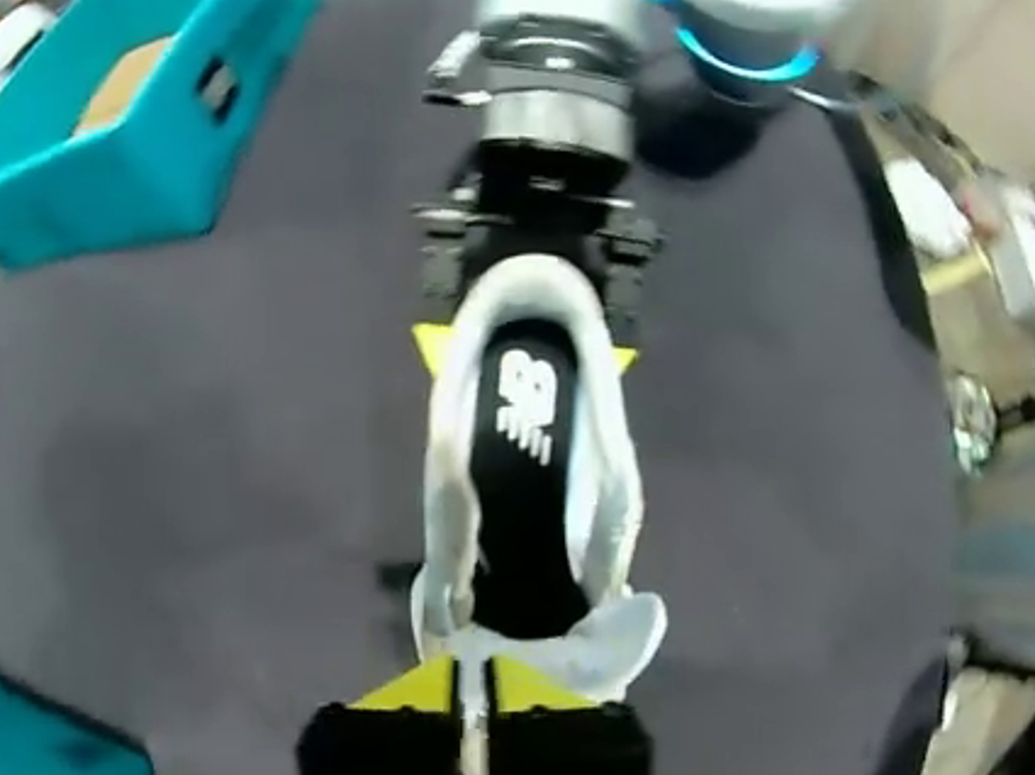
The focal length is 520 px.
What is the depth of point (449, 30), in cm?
38.7
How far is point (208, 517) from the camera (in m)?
0.311
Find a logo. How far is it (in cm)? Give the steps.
Location: (524, 386)
Opposite edges: (521, 450), (530, 355)
Span in the image = √((530 - 521)² + (450 - 355)²) = 95 px
True span ≈ 5.3 cm
Depth = focal length · true span / span in the image = 520 · 5.3 / 95 = 29.0 cm
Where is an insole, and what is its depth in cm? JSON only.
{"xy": [532, 598], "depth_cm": 27.0}
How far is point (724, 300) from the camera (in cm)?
32.9
